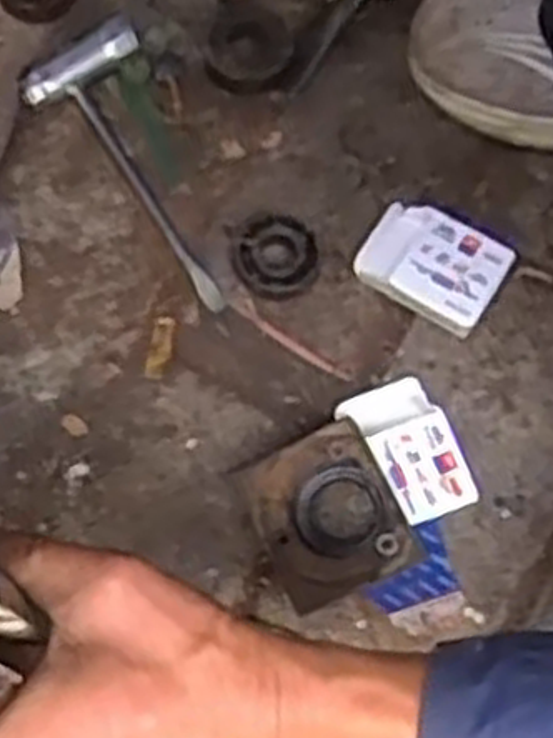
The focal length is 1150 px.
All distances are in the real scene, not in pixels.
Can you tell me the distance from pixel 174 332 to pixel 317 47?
0.196 meters

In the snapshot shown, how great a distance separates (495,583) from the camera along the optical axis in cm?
61.2

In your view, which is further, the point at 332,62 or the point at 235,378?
the point at 332,62

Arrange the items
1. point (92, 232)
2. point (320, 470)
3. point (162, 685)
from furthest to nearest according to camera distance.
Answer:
point (92, 232), point (320, 470), point (162, 685)

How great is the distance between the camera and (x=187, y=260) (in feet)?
2.151

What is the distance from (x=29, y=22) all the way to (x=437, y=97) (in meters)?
0.239

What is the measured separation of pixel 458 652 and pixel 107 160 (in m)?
0.378

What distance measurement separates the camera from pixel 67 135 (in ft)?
2.204

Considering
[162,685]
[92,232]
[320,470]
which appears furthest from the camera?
[92,232]

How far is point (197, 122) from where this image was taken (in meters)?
0.683

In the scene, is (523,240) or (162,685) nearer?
(162,685)

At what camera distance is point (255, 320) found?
2.106ft

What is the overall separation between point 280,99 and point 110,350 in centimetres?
18.1

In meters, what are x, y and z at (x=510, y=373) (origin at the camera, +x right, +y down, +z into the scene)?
(0.125, 0.004, 0.646)

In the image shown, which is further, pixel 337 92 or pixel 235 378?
pixel 337 92

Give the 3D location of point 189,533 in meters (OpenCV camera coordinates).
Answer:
(-0.047, 0.088, 0.606)

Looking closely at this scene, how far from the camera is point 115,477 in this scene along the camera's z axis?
612mm

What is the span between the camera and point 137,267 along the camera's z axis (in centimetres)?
65.6

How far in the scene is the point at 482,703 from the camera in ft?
1.263

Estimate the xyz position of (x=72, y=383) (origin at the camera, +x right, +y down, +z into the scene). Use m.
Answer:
(-0.112, 0.008, 0.626)

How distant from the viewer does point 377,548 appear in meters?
0.576

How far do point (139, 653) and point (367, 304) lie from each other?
319 mm

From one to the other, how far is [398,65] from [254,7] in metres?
0.092
